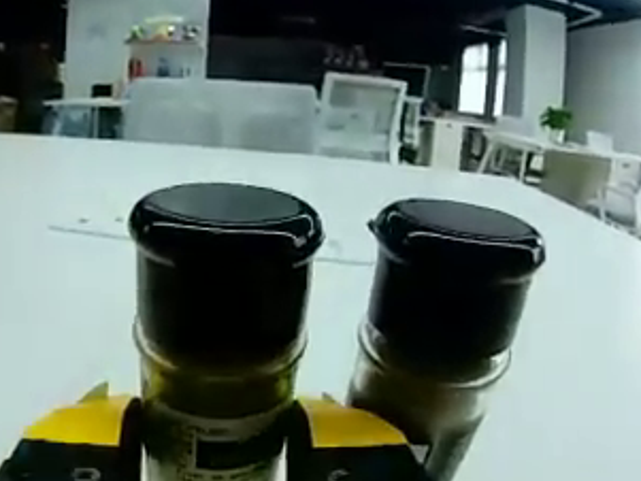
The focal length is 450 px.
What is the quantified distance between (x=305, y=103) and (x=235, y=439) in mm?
978

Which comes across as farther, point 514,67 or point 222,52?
point 514,67

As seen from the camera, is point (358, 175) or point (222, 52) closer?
point (358, 175)

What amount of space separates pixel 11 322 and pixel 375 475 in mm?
220

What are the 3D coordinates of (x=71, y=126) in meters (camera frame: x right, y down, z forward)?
(-2.329, -1.065, 3.672)

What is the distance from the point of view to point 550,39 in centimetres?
519.5

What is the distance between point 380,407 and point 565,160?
162.35 inches

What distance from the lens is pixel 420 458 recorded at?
9.5 centimetres

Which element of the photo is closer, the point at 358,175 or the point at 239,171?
the point at 239,171

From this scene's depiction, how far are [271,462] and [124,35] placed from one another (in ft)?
17.71

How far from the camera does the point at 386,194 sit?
25.64 inches

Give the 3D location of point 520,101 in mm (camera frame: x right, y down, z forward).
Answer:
(2806, -1751, 5481)

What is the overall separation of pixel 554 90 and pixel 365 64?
2773mm

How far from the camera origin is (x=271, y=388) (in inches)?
3.57

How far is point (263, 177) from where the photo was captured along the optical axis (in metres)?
0.67

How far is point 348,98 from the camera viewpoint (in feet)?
7.13

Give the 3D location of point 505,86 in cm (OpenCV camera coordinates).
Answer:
(274.0, -205.4, 576.8)

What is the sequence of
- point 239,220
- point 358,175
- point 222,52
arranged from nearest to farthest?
point 239,220
point 358,175
point 222,52

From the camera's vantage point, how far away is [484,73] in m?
5.73

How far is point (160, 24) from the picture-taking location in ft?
11.31

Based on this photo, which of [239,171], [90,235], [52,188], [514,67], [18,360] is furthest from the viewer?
[514,67]

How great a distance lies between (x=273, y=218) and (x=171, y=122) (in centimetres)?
98.1

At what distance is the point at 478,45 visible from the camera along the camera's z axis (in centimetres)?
561.0
